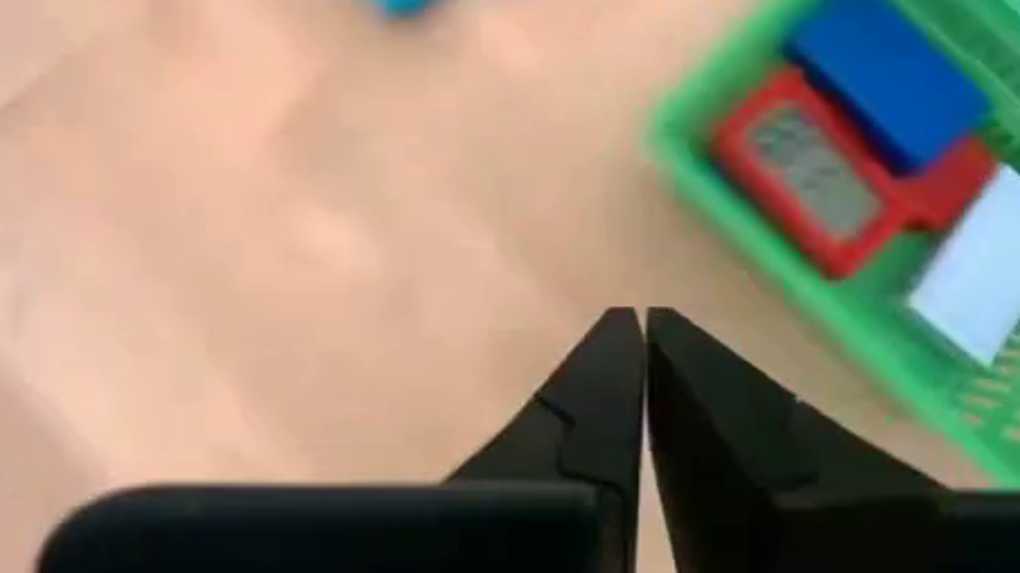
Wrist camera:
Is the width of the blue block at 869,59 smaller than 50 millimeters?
yes
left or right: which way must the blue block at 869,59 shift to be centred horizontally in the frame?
left
